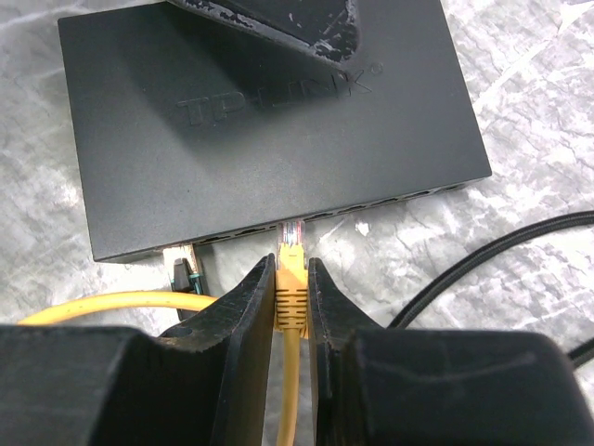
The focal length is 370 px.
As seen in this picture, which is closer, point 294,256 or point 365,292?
point 294,256

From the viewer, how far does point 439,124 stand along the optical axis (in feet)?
0.478

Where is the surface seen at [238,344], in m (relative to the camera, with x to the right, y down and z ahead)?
(-0.012, 0.023, 0.068)

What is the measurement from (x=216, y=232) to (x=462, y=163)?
3.92 inches

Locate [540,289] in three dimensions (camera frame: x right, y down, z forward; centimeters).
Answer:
(11.0, 3.1, 16.7)

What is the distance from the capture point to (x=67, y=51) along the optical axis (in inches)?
5.65

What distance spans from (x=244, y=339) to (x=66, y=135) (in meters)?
0.146

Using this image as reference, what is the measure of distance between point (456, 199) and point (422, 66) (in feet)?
0.203

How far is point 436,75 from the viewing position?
0.149 meters

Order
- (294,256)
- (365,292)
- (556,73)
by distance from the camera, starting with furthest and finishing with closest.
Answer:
(556,73) → (365,292) → (294,256)

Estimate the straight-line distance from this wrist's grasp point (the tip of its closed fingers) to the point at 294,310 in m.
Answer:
0.021

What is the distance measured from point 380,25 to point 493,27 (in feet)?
0.249

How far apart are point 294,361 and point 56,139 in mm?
143

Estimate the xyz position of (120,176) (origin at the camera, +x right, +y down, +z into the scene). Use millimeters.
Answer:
(-69, -17, 136)

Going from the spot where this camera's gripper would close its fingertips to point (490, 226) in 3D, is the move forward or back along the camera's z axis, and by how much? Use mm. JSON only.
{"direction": "forward", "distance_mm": 21}

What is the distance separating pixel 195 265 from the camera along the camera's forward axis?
0.145m

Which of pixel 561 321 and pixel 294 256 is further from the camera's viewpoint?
pixel 561 321

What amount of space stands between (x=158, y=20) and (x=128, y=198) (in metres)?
0.073

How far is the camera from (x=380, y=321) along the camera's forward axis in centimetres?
16.1

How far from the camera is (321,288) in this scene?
0.346 feet

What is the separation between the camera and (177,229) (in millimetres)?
134

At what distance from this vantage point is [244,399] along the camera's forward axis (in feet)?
0.241

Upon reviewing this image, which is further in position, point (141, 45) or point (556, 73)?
point (556, 73)

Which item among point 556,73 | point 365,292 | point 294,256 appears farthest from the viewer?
point 556,73

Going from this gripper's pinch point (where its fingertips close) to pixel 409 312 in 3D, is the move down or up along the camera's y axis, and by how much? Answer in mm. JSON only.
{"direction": "down", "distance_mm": 22}

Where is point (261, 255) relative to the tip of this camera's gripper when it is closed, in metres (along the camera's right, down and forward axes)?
(-0.013, -0.003, 0.012)

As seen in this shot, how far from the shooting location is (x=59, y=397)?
30 millimetres
